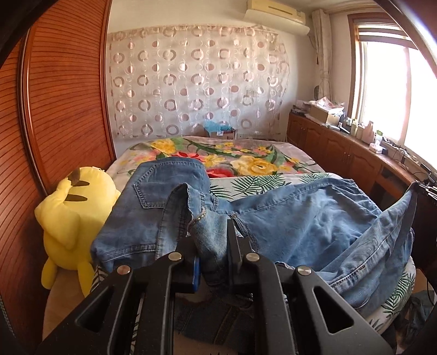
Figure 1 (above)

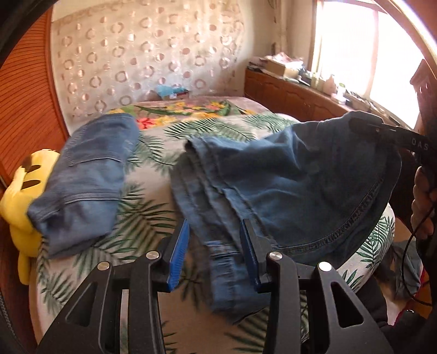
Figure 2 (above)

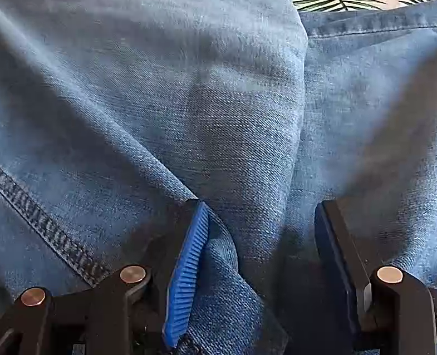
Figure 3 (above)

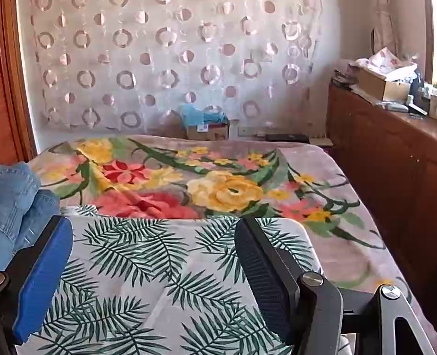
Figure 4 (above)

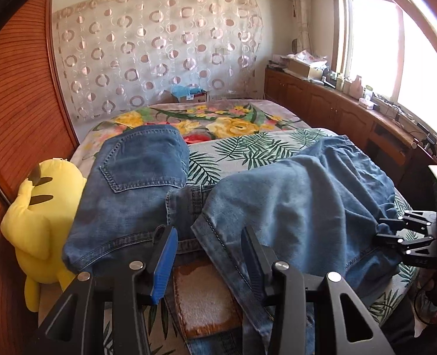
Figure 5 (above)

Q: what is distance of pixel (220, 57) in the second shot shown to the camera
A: approx. 1.59 m
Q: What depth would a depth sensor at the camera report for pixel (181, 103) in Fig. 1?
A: approx. 1.76 m
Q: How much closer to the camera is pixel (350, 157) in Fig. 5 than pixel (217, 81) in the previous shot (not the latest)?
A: 1.77 m
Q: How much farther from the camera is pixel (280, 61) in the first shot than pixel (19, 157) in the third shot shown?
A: 1.45 m
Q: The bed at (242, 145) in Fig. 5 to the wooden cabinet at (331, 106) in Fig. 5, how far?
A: approx. 1.41 m
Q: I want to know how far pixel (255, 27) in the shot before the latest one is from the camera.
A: approx. 1.97 m
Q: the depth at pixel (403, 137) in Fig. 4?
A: approx. 1.37 m
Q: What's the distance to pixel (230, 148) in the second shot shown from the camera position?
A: approx. 0.21 m
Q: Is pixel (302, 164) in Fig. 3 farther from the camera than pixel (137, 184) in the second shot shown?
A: no
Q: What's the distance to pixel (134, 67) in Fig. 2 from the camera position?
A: approx. 1.36 m
